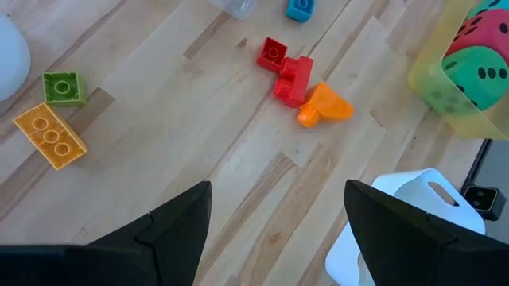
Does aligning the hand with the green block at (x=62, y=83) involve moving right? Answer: nope
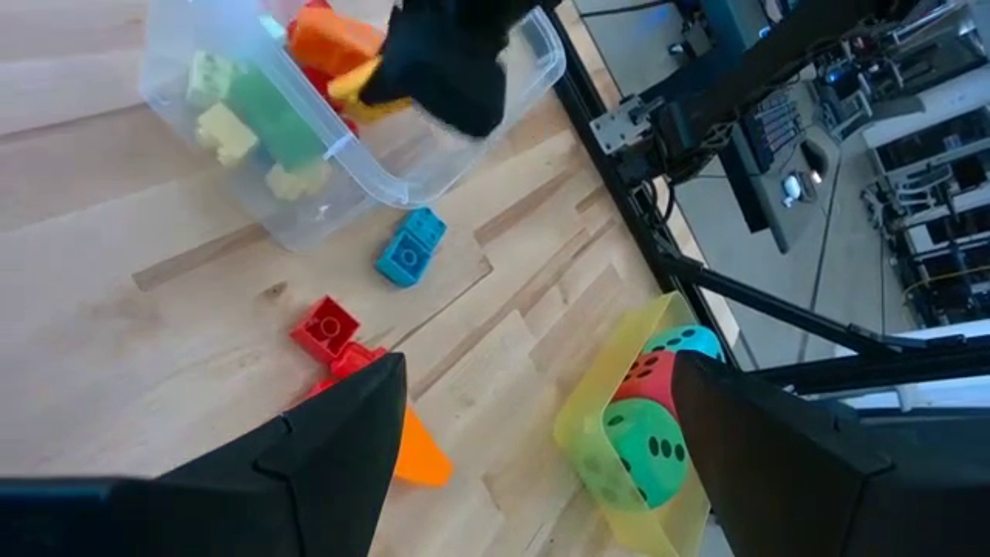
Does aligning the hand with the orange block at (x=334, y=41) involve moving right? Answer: nope
